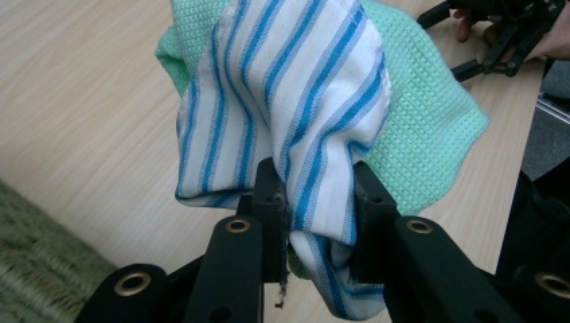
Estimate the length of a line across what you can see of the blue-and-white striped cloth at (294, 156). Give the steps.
Real size: about 6.3 cm
Edge pixels: (181, 153), (359, 159)
Apparent size = sqrt((359 - 181)^2 + (159 - 153)^2) = 178 px
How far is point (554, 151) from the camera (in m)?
1.192
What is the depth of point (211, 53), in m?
0.097
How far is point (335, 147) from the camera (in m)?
0.083
